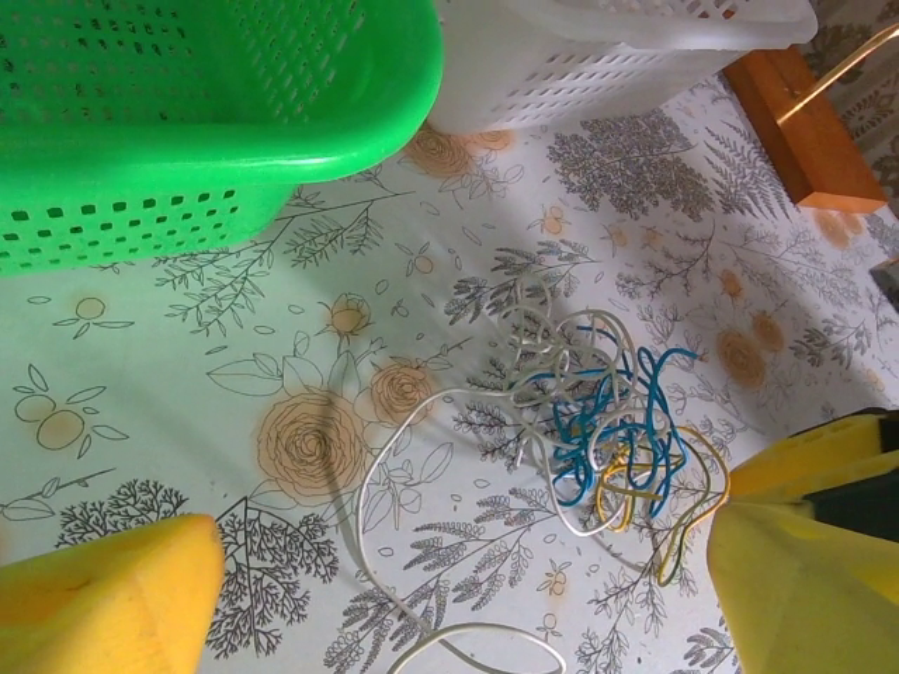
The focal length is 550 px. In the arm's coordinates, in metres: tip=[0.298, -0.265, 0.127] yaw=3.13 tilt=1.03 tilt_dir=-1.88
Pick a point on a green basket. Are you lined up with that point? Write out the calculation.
Green basket: at (211, 127)
Where the gripper would land if it went straight down: (321, 589)
Gap right in the picture ≈ -0.056 m
Gap up in the picture ≈ 0.086 m
Picture right, in the arm's axes = (cos(yaw), sin(yaw)) = (cos(3.13), sin(3.13)) = (-1.000, 0.012)
Picture up, in the arm's axes = (-sin(yaw), cos(yaw)) = (-0.012, -1.000)
Move = gap right * picture right + gap up * picture up = -0.056 * (-1.000, 0.012) + 0.086 * (-0.012, -1.000) = (0.055, -0.087) m
Target = tip + move = (0.298, -0.265) + (0.055, -0.087) = (0.353, -0.352) m
Length of the move = sqrt(0.055^2 + (-0.087)^2) = 0.103 m
Lined up (within 0.02 m)? 0.103 >= 0.02, so no
